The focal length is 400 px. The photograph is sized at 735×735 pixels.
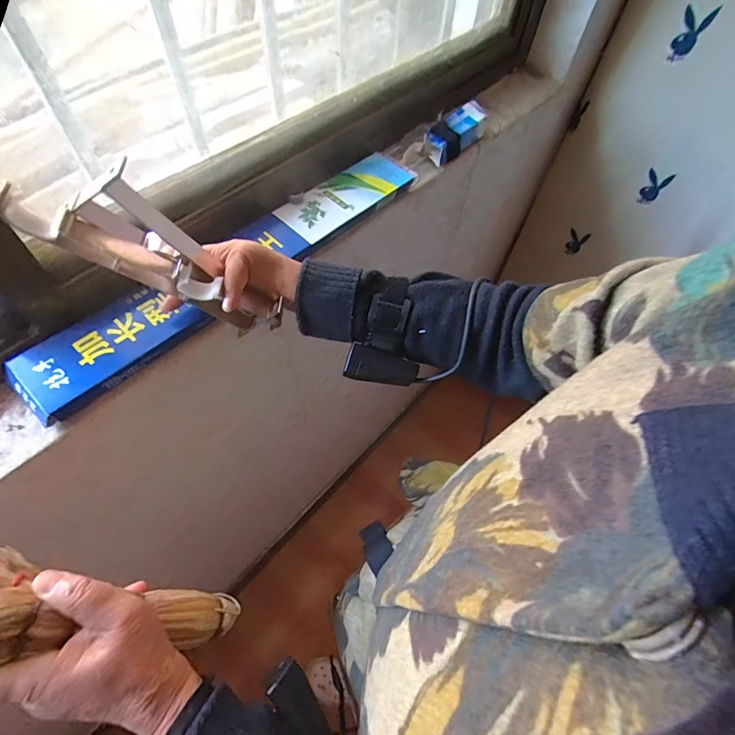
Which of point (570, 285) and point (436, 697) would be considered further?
point (570, 285)

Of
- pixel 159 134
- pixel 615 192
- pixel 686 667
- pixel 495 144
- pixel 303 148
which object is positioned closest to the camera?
pixel 686 667

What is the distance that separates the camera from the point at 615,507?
156 mm

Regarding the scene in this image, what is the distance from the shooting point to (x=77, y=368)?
13.85 inches

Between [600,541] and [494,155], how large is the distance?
0.734m

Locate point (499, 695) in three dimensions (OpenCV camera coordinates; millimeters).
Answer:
(48, 121, 145)

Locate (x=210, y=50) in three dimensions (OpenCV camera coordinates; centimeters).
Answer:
(-26.6, -53.7, 67.8)

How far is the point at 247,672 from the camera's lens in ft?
3.738

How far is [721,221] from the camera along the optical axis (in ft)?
2.471

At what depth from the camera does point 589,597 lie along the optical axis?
0.451 feet

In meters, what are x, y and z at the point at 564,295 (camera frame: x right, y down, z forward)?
(0.145, -0.053, 0.297)

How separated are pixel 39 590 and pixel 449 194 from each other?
2.306ft

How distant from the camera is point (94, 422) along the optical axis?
0.369 metres

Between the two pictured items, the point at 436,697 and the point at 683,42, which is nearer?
the point at 436,697

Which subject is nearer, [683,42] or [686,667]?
[686,667]

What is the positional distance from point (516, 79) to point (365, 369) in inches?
27.78

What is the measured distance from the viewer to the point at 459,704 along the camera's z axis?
159 mm

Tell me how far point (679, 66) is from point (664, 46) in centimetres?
4.1

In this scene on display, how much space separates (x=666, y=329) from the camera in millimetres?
190

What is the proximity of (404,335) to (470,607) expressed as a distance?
24.2cm

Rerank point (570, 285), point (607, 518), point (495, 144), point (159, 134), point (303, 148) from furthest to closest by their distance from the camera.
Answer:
point (495, 144) → point (159, 134) → point (303, 148) → point (570, 285) → point (607, 518)

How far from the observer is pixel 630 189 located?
0.883 meters

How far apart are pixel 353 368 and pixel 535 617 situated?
10.60 inches
